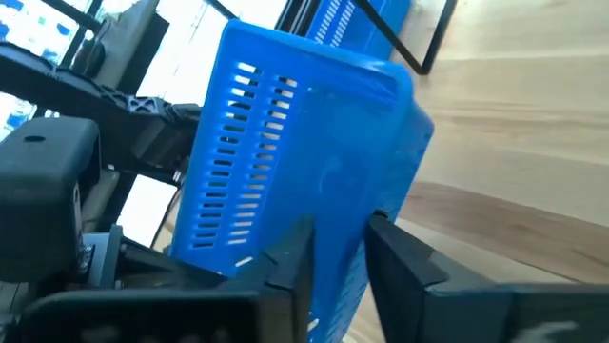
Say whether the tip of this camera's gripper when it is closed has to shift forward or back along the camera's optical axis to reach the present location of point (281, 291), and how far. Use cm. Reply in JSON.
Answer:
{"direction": "back", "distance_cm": 5.4}

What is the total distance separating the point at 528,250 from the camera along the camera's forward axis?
234 millimetres

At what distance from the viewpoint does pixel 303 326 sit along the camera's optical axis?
0.250 feet

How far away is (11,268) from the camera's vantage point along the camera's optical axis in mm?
111

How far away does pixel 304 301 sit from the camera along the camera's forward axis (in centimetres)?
7.8

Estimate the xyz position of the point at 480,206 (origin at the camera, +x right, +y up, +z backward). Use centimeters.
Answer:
(14.9, -3.0, -26.8)

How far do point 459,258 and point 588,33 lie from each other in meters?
0.222

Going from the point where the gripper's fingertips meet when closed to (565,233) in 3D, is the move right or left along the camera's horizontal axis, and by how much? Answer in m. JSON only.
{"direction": "right", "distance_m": 0.177}

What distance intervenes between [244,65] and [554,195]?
24.7 centimetres

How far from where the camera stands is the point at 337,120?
0.151 m

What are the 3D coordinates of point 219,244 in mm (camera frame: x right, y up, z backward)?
(-53, -43, -182)

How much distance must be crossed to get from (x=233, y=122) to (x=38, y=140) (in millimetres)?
79

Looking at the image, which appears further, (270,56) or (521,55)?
(521,55)

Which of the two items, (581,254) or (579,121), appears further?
(579,121)

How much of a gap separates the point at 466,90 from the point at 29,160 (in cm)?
34.3

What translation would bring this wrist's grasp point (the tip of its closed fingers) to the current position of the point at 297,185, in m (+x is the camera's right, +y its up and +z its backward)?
(-0.017, 0.011, -0.061)

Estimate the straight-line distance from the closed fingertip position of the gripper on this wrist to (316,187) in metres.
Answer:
0.056

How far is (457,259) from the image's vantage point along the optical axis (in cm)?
26.4

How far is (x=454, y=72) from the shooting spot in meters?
0.332

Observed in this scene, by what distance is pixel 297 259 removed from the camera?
7.0 cm

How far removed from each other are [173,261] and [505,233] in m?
0.247

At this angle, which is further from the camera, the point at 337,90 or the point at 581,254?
the point at 581,254

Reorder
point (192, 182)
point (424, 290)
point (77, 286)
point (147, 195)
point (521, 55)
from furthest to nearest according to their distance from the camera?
1. point (147, 195)
2. point (521, 55)
3. point (192, 182)
4. point (77, 286)
5. point (424, 290)

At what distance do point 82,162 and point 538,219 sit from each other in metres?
0.292

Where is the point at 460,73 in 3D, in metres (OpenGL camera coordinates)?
(0.160, 0.105, -0.328)

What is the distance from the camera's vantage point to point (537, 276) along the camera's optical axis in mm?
225

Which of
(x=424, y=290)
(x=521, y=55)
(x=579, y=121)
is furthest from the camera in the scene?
(x=521, y=55)
